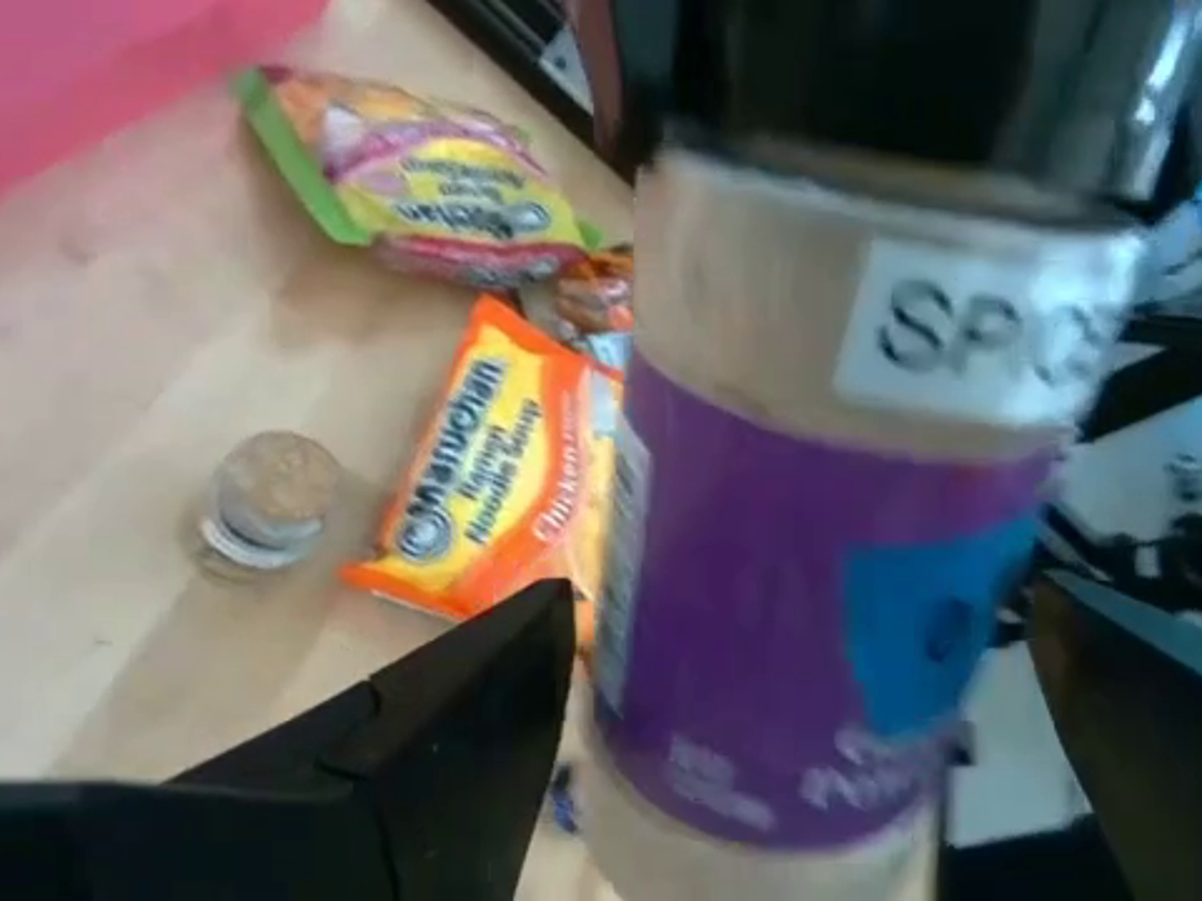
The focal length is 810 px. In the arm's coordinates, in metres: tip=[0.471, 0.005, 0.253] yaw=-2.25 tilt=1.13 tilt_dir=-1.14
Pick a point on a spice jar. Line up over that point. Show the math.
Spice jar: at (815, 551)
Spot straight below the gripper: (230, 835)
Offset right in the image ≈ -0.027 m (measured parallel to the ground, though from here the point appears right of the landing spot)
Offset up in the image ≈ -0.011 m (measured parallel to the ground, though from here the point appears above the landing spot)
Image right, in the arm's axes = (cos(yaw), sin(yaw)) = (cos(-2.25), sin(-2.25)) = (-0.628, -0.778)
Image up, in the arm's axes = (-sin(yaw), cos(yaw)) = (0.778, -0.628)
Move = offset right * image right + offset up * image up = -0.027 * (-0.628, -0.778) + (-0.011) * (0.778, -0.628) = (0.008, 0.028) m
Goal = tip + move = (0.471, 0.005) + (0.008, 0.028) = (0.479, 0.033) m
Distance to move = sqrt(0.008^2 + 0.028^2) = 0.029 m
Lined up before moving (within 0.02 m)? 0.029 >= 0.02, so no
